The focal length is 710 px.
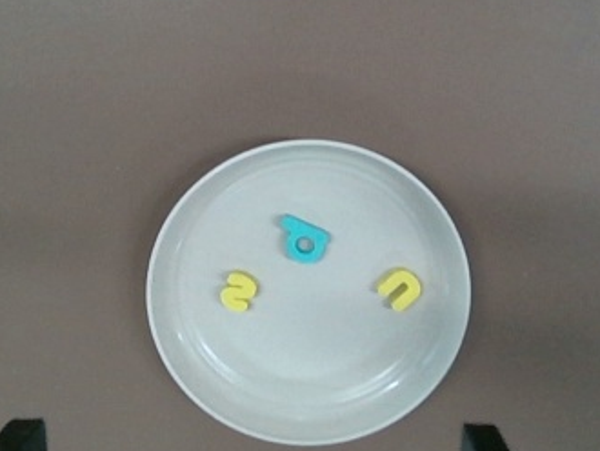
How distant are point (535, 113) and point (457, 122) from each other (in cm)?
4.8

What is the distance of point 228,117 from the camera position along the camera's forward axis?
428mm

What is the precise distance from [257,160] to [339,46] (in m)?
0.08

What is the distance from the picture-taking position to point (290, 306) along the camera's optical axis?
17.98 inches

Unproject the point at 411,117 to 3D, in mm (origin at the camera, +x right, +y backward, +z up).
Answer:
(68, -427, 67)

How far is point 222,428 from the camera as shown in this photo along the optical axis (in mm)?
486

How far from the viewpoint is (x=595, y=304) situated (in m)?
0.46

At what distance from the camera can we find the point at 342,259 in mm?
447

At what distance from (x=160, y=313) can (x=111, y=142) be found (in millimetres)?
110

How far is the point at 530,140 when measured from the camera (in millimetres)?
430

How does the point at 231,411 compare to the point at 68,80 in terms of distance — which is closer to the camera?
the point at 68,80

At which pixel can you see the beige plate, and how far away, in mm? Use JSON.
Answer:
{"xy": [302, 371], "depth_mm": 470}

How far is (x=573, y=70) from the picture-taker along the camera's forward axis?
418 mm

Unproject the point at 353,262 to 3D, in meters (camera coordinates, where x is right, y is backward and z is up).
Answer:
(0.034, -0.448, -0.023)

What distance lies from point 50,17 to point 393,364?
30.4 cm

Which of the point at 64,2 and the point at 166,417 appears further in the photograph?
the point at 166,417

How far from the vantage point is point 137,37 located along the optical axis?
41.6cm

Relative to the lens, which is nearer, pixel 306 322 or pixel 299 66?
pixel 299 66
